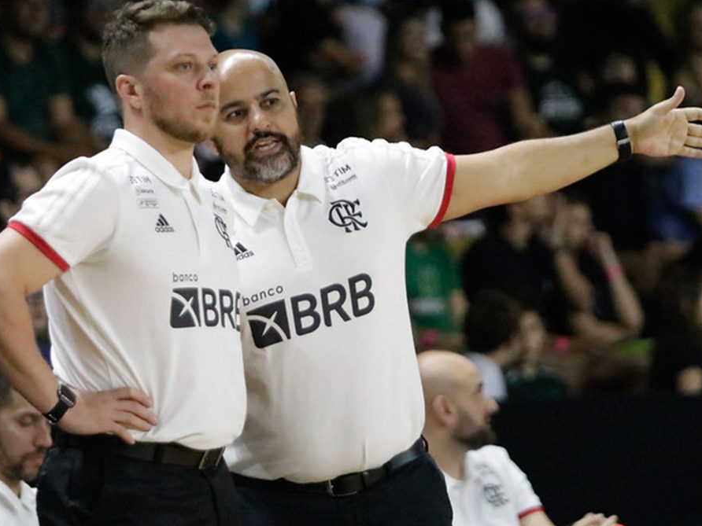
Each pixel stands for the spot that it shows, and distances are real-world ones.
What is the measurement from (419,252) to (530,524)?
19.8 feet

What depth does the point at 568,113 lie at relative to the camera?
2062 centimetres

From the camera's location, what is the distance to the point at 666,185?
19869 mm

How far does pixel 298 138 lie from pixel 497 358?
20.7ft

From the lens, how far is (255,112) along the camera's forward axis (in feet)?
27.8

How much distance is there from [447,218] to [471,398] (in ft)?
9.37

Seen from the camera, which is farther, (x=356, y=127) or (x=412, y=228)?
(x=356, y=127)

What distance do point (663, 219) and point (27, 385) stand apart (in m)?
13.0

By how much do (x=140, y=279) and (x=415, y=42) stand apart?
41.2 ft

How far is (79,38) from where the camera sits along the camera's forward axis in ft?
55.6

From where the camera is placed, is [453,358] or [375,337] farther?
[453,358]

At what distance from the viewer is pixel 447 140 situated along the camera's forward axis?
64.0ft

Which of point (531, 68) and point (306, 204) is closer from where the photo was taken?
point (306, 204)

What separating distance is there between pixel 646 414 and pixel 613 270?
15.3ft

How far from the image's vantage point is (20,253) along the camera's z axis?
6.92 metres

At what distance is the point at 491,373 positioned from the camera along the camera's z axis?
1449 cm

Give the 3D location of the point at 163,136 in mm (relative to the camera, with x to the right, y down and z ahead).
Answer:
(-485, -327, 7621)

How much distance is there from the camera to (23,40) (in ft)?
53.6

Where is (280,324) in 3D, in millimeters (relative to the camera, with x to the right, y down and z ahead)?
(-194, 169, 8118)

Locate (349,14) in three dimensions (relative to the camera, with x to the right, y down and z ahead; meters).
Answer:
(-0.01, -1.69, 20.02)

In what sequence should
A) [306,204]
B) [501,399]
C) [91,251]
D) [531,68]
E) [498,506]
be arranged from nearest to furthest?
[91,251] < [306,204] < [498,506] < [501,399] < [531,68]

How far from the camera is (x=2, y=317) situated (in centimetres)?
685

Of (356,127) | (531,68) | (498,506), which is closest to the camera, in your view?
(498,506)
